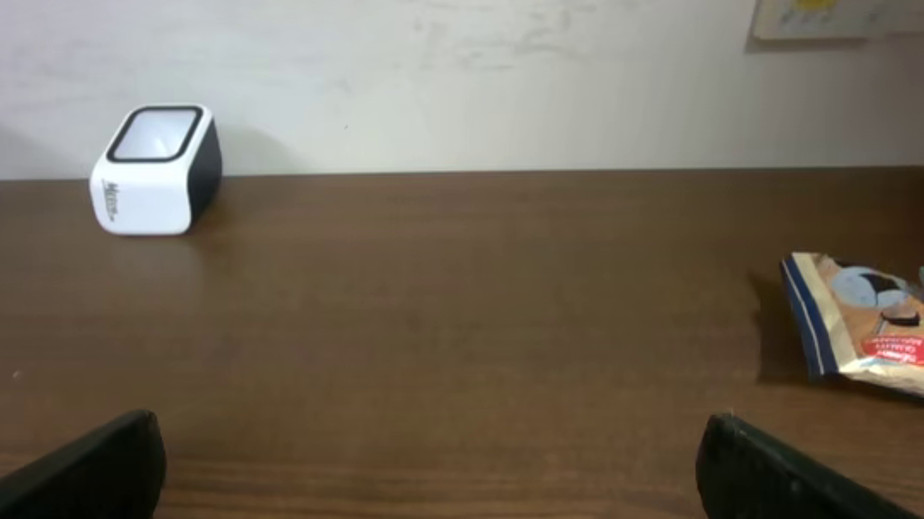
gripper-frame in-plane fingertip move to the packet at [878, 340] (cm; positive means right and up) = [24, -10]
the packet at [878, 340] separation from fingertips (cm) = 32
